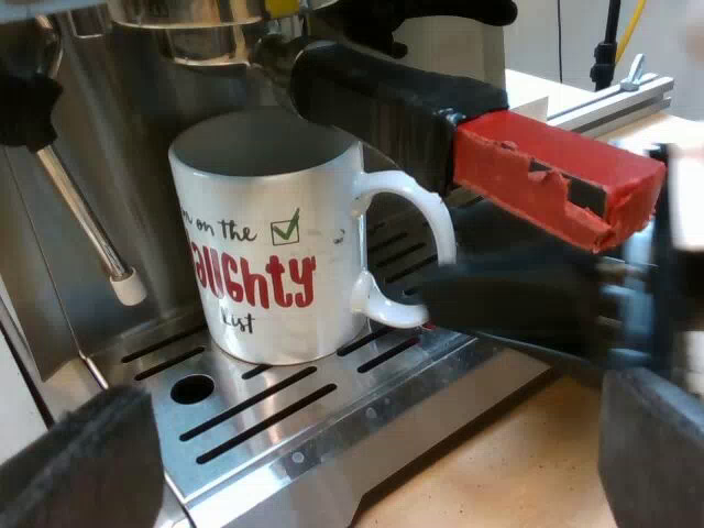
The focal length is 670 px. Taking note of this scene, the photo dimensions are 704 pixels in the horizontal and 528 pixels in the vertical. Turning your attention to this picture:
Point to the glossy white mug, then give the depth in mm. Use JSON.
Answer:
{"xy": [264, 242], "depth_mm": 267}

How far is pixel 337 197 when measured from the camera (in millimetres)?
270

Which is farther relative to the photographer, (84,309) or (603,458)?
(84,309)

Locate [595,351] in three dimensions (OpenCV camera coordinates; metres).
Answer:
(0.076, 0.023, 0.218)

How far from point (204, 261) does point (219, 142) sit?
0.05 metres

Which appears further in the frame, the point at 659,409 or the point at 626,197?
the point at 626,197

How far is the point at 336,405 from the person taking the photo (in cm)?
28.4

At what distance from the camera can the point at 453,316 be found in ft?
0.83

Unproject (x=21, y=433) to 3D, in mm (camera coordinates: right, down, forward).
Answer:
(-145, 66, 288)

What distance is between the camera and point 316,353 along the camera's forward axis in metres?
0.30

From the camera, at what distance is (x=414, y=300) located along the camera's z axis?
34.3 cm

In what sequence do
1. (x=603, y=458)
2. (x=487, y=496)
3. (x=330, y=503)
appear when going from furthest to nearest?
(x=487, y=496)
(x=330, y=503)
(x=603, y=458)

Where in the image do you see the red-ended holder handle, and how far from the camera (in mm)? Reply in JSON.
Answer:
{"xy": [374, 100], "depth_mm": 186}

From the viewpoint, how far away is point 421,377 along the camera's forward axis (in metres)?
0.30

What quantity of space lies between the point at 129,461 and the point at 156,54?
215 millimetres

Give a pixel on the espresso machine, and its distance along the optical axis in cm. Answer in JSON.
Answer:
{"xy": [132, 114], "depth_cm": 28.5}

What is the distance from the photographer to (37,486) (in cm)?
8.6

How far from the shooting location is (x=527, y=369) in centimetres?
33.5

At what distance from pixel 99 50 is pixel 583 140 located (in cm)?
19.9

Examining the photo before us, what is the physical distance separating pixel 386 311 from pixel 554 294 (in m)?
0.10
